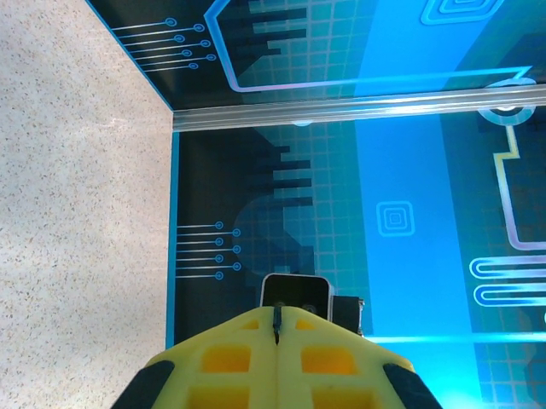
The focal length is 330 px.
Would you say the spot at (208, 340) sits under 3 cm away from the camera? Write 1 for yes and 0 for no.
0

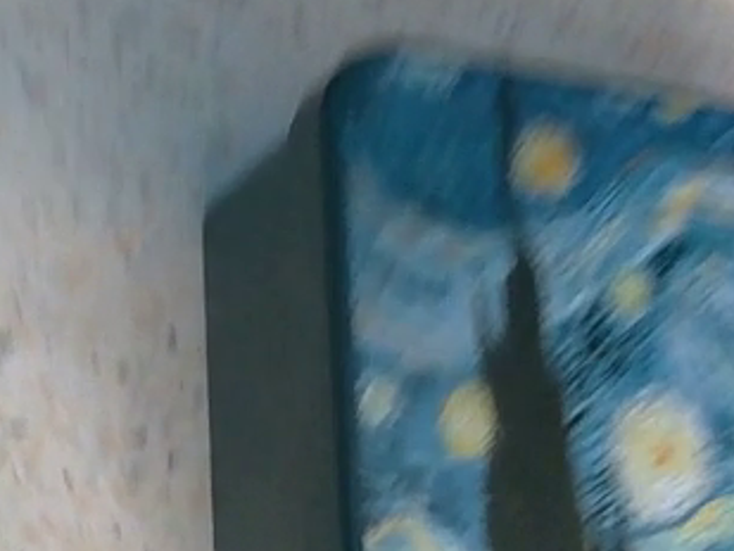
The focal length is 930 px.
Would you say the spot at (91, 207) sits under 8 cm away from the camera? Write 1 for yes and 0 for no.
0

